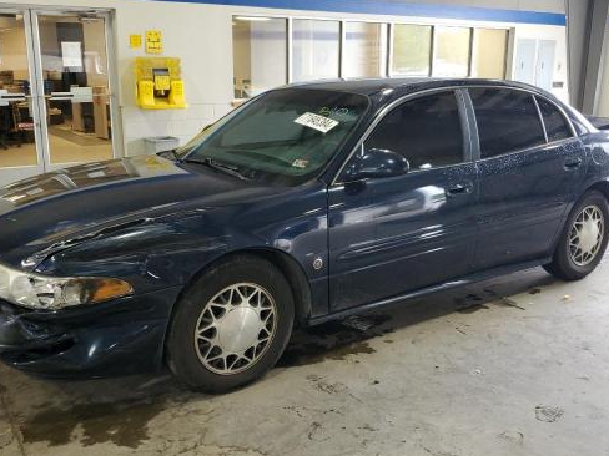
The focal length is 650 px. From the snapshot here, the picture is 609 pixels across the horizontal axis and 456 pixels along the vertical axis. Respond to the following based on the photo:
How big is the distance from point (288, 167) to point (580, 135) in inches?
99.4

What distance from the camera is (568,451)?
292 cm

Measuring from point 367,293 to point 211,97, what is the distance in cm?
660

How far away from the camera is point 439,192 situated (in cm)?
393

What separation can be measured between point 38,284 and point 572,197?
12.1 feet

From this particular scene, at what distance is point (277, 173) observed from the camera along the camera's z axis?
3.65 metres

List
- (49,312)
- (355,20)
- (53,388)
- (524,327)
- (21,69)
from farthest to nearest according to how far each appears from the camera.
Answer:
(355,20)
(21,69)
(524,327)
(53,388)
(49,312)

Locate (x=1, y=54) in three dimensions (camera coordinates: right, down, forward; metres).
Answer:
(-3.77, -2.17, 8.13)

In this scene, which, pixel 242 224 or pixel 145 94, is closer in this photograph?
pixel 242 224

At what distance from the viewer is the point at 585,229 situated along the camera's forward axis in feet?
16.6

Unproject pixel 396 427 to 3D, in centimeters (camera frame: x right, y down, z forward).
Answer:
(44, 96, 309)

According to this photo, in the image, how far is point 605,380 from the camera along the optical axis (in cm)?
360

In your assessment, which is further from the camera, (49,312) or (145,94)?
(145,94)

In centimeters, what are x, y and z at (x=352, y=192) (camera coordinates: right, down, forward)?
(26, -20, 358)

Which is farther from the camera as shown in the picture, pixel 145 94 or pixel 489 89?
pixel 145 94

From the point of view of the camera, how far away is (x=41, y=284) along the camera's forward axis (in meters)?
2.85

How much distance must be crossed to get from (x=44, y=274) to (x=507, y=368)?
254 cm

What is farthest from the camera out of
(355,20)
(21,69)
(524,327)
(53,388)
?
(355,20)

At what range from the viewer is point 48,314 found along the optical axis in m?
2.83

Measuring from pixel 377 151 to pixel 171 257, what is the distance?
1313 millimetres

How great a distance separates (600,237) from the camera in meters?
5.20

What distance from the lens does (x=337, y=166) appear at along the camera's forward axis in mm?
3573

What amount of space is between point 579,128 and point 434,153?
5.31 ft
